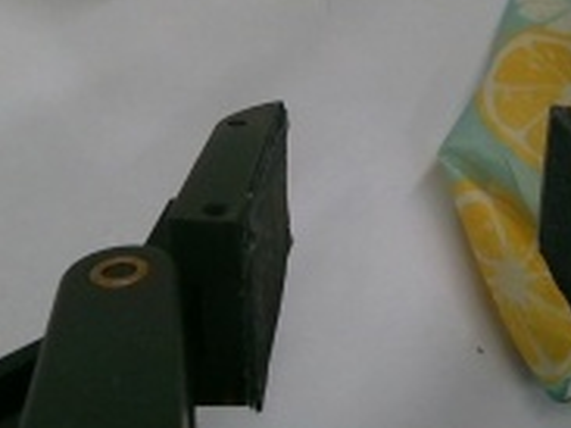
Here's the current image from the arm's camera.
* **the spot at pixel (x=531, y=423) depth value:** 16.5 cm
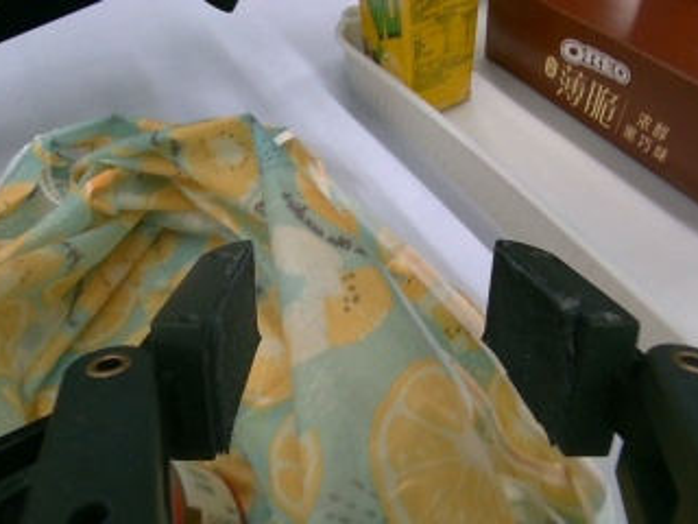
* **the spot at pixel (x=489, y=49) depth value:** 29.1 cm
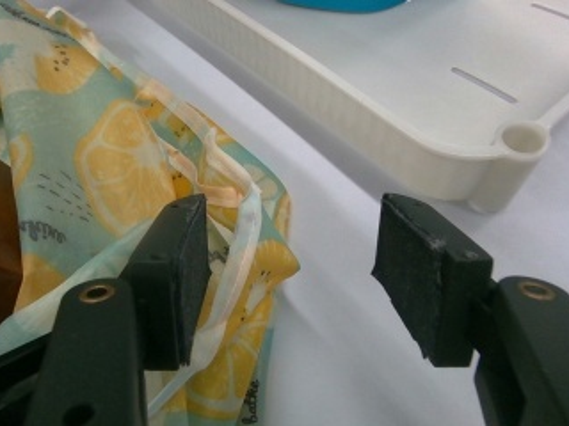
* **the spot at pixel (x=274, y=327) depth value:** 15.0 cm
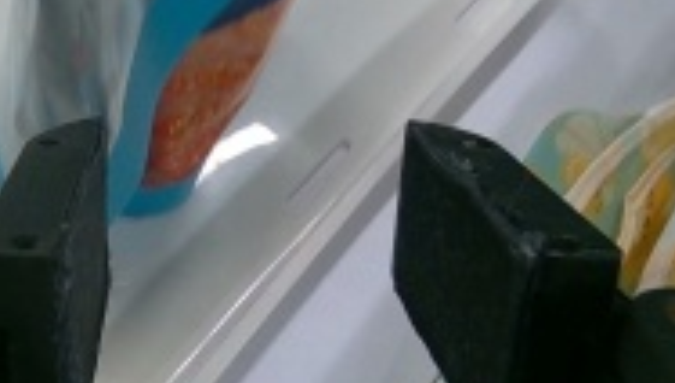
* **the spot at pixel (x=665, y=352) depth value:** 7.3 cm
